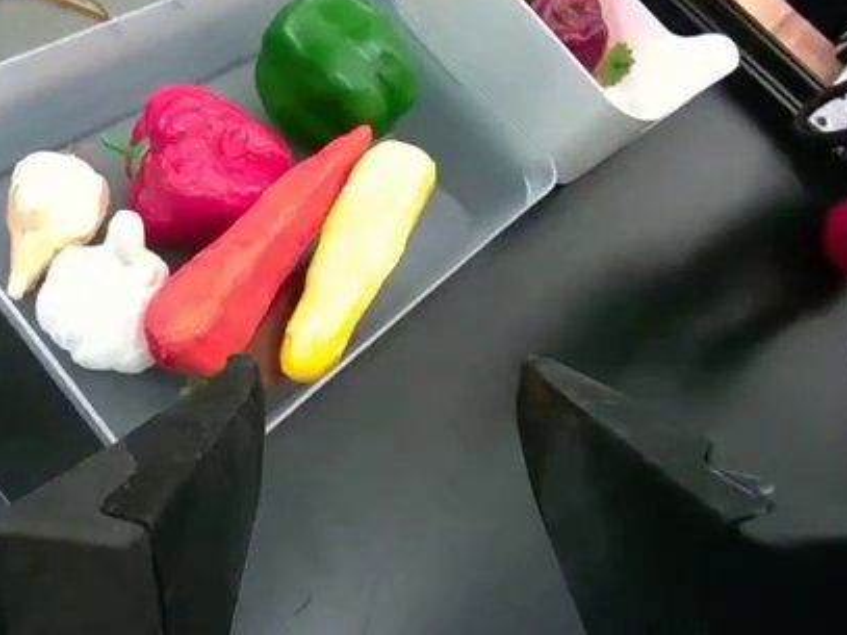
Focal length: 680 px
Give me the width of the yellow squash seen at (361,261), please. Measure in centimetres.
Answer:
3.3 centimetres
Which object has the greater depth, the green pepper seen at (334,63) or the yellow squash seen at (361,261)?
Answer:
The green pepper
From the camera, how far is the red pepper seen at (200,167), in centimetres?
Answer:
29.1 centimetres
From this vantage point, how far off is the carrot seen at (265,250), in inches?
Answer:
11.0 inches
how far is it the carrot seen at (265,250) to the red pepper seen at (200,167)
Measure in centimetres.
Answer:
4.8 centimetres
